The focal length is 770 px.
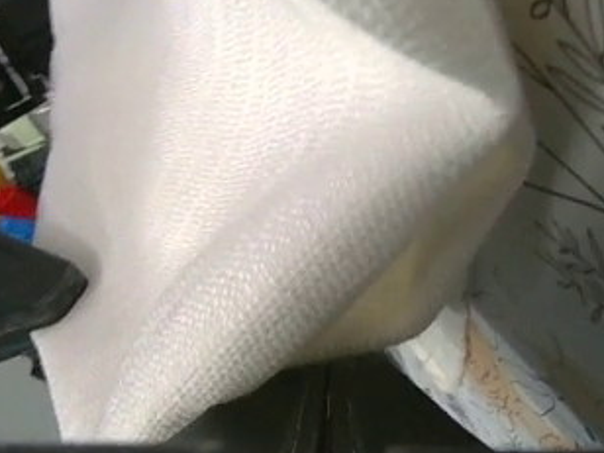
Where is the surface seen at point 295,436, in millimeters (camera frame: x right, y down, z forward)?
(-1, 22, 81)

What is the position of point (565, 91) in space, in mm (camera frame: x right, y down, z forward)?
(24, -12, 68)

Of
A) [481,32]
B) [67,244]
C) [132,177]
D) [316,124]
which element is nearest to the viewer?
[481,32]

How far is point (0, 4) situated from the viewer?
0.457 m

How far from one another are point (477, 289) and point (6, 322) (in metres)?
0.095

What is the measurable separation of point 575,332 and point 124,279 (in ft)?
0.267

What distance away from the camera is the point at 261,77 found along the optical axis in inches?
3.48

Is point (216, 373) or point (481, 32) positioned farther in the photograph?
point (216, 373)

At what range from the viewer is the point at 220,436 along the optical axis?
0.265ft

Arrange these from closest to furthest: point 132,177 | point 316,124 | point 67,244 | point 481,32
point 481,32, point 316,124, point 132,177, point 67,244

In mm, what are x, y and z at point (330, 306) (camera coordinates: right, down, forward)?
(3, 8, 78)

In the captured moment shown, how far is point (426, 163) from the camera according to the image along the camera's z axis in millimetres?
67

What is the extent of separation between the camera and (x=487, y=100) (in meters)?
0.063

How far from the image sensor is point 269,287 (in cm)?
7.9

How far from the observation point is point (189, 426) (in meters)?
0.087

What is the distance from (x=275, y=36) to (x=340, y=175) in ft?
0.060

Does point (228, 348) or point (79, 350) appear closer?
point (228, 348)

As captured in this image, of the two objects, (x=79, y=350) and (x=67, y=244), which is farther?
(x=67, y=244)

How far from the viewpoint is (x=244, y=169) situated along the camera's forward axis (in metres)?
0.096

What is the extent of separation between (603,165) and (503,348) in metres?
0.075

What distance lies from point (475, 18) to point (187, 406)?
5.4 centimetres

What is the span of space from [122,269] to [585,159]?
9.7cm

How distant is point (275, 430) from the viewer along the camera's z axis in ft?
0.271
